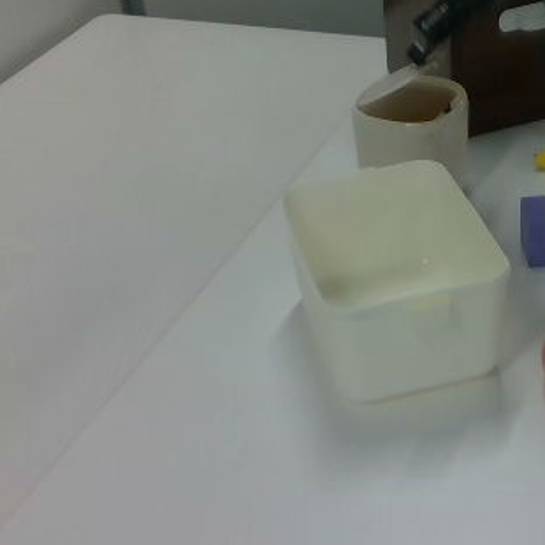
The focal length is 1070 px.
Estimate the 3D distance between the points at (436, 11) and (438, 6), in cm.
0.6
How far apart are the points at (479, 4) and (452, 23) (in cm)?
5.4
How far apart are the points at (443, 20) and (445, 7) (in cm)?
1.7
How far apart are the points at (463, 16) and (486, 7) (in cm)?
3.5
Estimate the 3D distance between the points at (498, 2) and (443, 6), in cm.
6.0
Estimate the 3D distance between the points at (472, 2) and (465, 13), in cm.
3.4
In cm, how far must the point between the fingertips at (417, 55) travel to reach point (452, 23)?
8.8
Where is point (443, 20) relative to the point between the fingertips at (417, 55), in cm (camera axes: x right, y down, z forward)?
2.6, -1.9, -9.4
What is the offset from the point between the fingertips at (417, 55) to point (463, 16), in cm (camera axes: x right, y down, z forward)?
4.7, -2.3, -9.2
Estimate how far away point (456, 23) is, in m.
1.203
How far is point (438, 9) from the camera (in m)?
1.178
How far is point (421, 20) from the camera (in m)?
1.177
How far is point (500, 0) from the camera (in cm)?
116.6
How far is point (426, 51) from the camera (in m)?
1.265
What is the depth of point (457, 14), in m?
1.197
